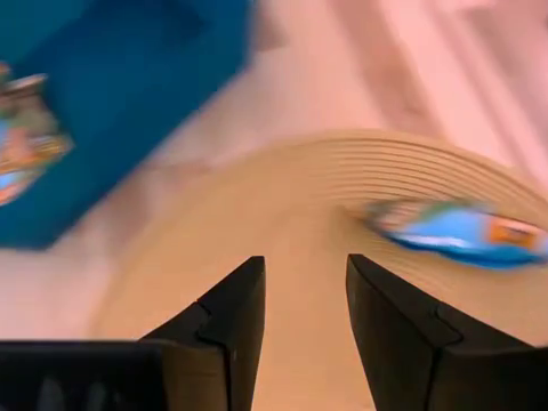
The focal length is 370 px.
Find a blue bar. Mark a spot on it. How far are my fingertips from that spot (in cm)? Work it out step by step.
Where the fingertips would meet: pixel (309, 273), depth: about 11.0 cm
Blue bar: pixel (467, 233), depth: about 22.6 cm
Ahead = object depth - fingertip depth = 22.6 - 11.0 = 11.6 cm
Right of the fingertips: about 10.8 cm
Down from the fingertips: about -0.4 cm
Distance = sqrt(ahead^2 + right^2 + down^2) = sqrt(11.6^2 + 10.8^2 + (-0.4)^2) = 15.9 cm
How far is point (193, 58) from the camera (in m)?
0.25
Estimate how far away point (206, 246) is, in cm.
25.7
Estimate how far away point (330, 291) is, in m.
0.24
